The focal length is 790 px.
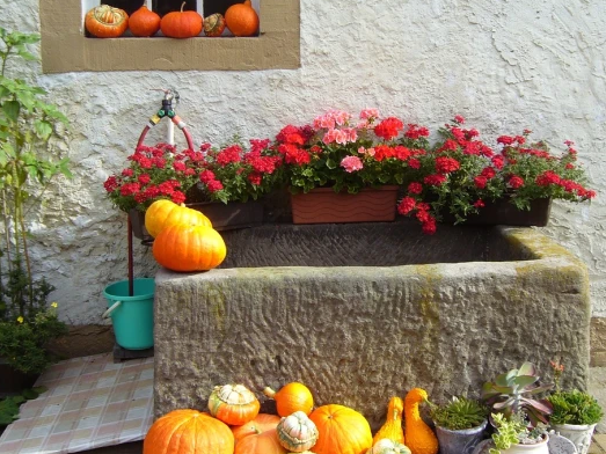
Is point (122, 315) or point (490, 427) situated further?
point (122, 315)

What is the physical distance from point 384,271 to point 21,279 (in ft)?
6.60

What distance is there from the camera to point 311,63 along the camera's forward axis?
13.2ft

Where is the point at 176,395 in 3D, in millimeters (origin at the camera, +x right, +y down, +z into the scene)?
(-482, 645, 3044)

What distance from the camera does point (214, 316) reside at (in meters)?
2.98

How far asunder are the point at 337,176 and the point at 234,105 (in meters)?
0.69

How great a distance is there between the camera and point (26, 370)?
3738 mm

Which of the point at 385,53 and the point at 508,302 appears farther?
the point at 385,53

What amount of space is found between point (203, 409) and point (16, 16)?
225 cm

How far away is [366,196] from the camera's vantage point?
385 cm

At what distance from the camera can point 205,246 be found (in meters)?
3.08

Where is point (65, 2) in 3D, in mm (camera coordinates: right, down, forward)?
(-1188, -1124, 3973)

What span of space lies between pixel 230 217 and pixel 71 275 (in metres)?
0.99

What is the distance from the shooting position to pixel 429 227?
368cm

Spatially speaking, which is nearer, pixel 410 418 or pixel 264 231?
pixel 410 418

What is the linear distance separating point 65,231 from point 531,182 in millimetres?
2377

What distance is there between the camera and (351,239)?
155 inches

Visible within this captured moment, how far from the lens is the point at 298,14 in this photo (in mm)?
3981

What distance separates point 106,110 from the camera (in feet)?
13.3

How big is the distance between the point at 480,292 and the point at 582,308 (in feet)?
1.34

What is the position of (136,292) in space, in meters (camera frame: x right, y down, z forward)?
(-0.85, 0.34, 4.08)
